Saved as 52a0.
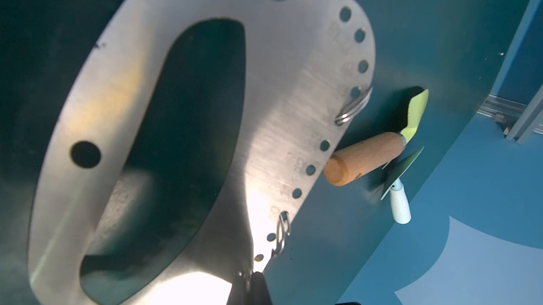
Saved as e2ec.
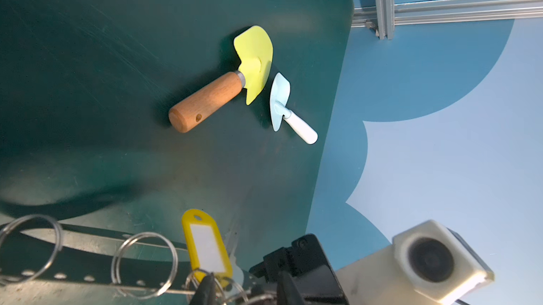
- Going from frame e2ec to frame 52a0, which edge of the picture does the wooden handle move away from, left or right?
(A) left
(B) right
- A
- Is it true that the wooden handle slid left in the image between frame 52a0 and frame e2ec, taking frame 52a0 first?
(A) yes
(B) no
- A
